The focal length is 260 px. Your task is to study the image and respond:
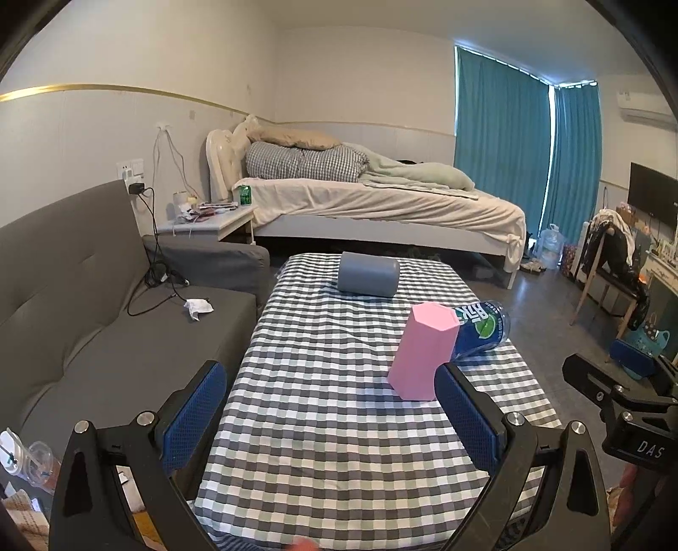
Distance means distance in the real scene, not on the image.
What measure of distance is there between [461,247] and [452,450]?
1556mm

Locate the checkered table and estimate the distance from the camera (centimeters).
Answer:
(322, 424), 23.4 centimeters

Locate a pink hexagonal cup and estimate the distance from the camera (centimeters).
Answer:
[422, 354], 23.9 centimeters

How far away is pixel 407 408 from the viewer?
0.25 meters

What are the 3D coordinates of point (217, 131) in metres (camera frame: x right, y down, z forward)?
(-0.720, -1.019, 1.342)

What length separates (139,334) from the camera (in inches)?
24.29

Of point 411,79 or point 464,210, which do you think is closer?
point 464,210

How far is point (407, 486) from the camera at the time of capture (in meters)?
0.17

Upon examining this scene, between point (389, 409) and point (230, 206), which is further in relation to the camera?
point (230, 206)

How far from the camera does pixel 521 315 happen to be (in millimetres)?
1314

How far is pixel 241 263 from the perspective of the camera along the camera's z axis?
85.2 centimetres

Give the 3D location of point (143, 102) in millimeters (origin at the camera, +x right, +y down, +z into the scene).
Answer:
(-869, -876, 740)

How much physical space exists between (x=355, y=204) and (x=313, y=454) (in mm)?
1461

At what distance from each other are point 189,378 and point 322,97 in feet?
10.07

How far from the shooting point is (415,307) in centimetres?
25.5

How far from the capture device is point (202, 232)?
105.2 centimetres

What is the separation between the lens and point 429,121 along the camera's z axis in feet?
7.92

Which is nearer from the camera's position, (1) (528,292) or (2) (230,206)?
(2) (230,206)

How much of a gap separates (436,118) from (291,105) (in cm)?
169.9

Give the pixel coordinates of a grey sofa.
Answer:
(85, 305)
